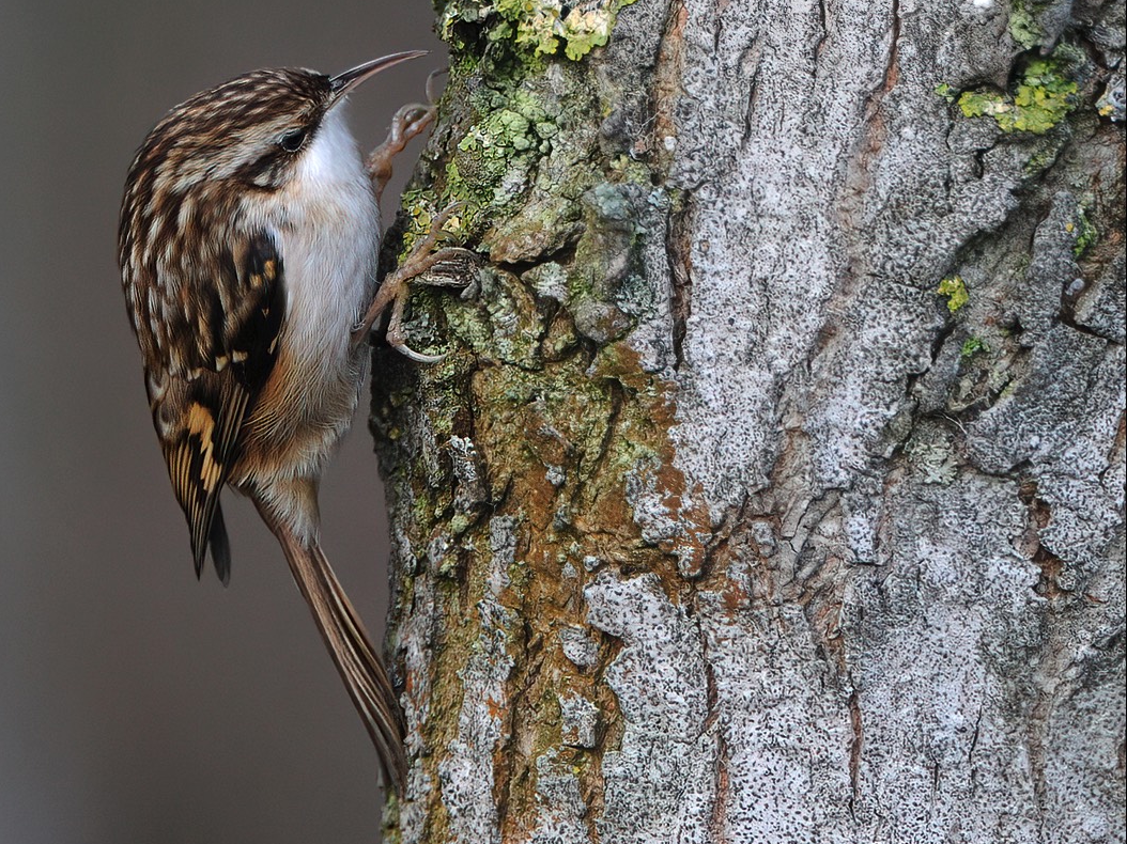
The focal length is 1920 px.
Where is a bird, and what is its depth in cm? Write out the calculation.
Position in the image: (273, 317)
Edges: (247, 76), (396, 788)
Apparent size = √((396 − 247)² + (788 − 76)²) = 727 px
Actual size ≈ 10.8 cm
Distance from the camera = focal length × actual size ÷ apparent size = 1920 × 10.8 ÷ 727 = 28.5 cm
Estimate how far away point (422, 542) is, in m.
0.236
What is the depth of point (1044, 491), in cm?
20.3
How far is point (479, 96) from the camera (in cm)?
22.4
